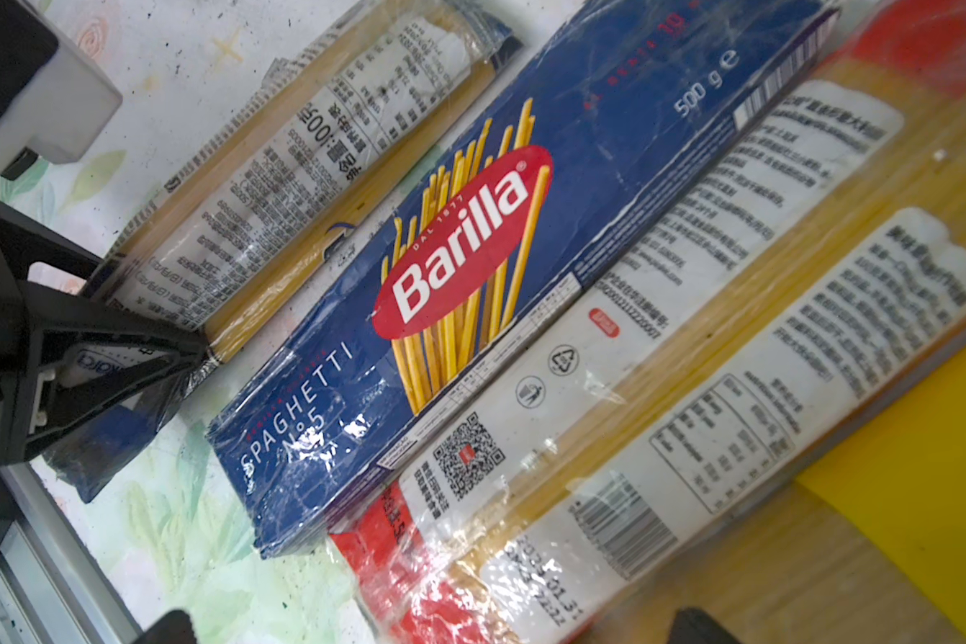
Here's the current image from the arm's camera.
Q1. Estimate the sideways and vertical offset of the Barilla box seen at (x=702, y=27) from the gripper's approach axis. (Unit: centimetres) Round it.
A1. It's 9 cm to the right and 11 cm up.

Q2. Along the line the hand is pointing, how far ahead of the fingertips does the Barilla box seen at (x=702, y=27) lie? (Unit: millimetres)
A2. Close to 121 mm.

